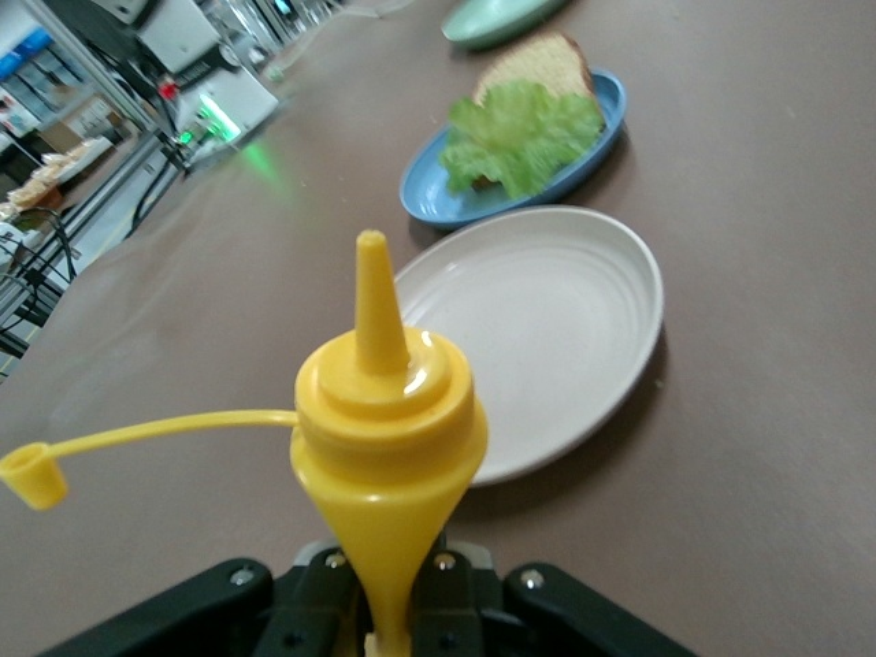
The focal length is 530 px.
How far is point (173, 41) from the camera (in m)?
0.883
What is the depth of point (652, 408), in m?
0.248
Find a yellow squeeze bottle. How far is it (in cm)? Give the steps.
Position in the image: (390, 431)
Opposite edges: (299, 414), (471, 478)
Size in the image = sqrt((471 - 299)**2 + (478 - 414)**2) = 184 px
Actual size ~ 3.9 cm
Distance from the camera = focal length * actual size / size in the image = 530 * 3.9 / 184 = 11.2 cm
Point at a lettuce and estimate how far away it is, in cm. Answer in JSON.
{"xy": [512, 140], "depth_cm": 41.6}
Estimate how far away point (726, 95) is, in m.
0.378
